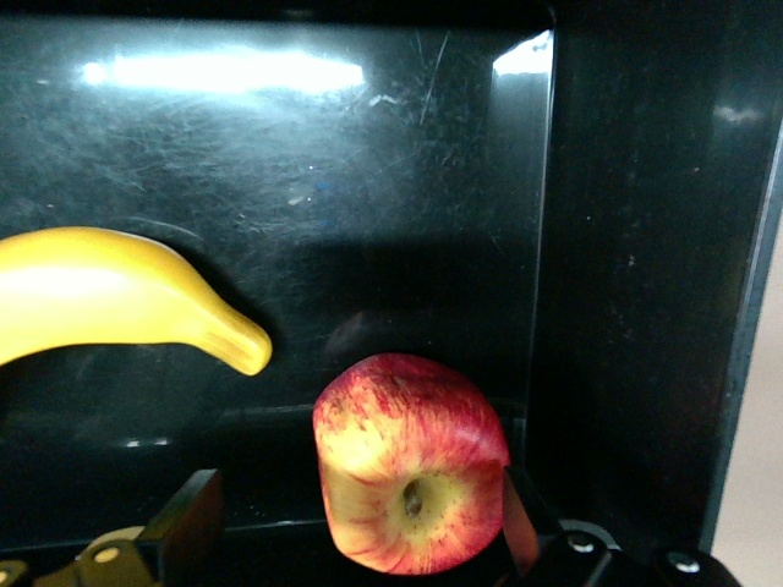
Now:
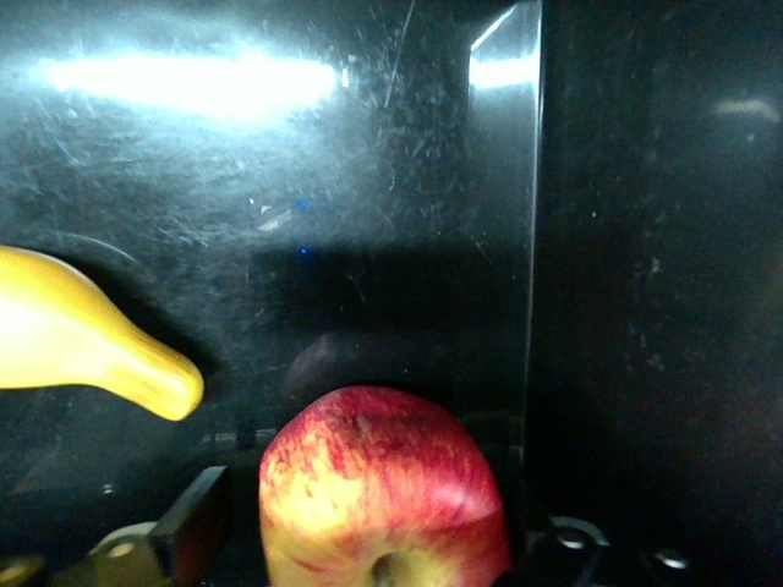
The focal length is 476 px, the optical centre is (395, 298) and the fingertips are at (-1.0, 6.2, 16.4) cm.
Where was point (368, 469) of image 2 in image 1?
[408, 412]
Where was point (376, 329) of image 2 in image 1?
[406, 307]
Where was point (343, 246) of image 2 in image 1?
[381, 237]
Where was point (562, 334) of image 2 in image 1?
[564, 314]
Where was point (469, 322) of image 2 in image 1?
[484, 303]
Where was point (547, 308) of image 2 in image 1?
[549, 293]
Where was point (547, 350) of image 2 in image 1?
[548, 327]
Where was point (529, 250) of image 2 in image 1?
[536, 244]
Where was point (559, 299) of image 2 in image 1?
[559, 285]
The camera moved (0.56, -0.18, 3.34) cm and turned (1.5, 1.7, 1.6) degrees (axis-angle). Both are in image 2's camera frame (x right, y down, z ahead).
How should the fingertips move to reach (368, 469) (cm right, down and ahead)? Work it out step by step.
In image 1: (408, 412)
Lens distortion: small
With the camera's turn undone = (408, 412) rotated by (-1.5, -1.7, -1.6) degrees = (397, 425)
Disparity in y = 425 − 469 = -44 px
Pixels from centre = 425 − 298 = 127 px
Depth = (focal length × move down − pixels from centre × move ahead) ÷ disparity = (476 × (-0.18) − 127 × 3.34) ÷ (-44) = (-85.68 − 424.18) ÷ (-44) = -509.86 ÷ (-44) = 11.6 cm
Right of the camera = (x − centre x) × depth ÷ focal length = (368 − 395) × 11.6 ÷ 476 = -0.7 cm
Down from the camera = (y − centre y) × depth ÷ focal length = (469 − 298) × 11.6 ÷ 476 = 4.2 cm
From the fingertips = (right, down, depth) − fingertips = (-0.7, 4.2, 11.6) − (-1.0, 6.2, 16.4) = (0.3, -2.0, -4.8) cm
Would closing now pinch that exact spot? no
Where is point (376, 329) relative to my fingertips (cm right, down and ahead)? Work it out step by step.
In image 1: (406, 307)
Lens distortion: small
With the camera's turn undone = (406, 307) rotated by (-1.5, -1.7, -1.6) degrees = (392, 319)
Disparity in x = 392 − 376 = 16 px
Pixels from centre = 392 − 395 = -3 px
Depth = (focal length × move right − pixels from centre × move ahead) ÷ disparity = (476 × 0.56 − (-3) × 3.34) ÷ 16 = (266.56 − (-10.02)) ÷ 16 = 276.58 ÷ 16 = 17.3 cm
Right of the camera = (x − centre x) × depth ÷ focal length = (376 − 395) × 17.3 ÷ 476 = -0.7 cm
Down from the camera = (y − centre y) × depth ÷ focal length = (329 − 298) × 17.3 ÷ 476 = 1.1 cm
From the fingertips = (right, down, depth) − fingertips = (-0.7, 1.1, 17.3) − (-1.0, 6.2, 16.4) = (0.3, -5.1, 0.9) cm
Would closing now pinch that exact spot? no
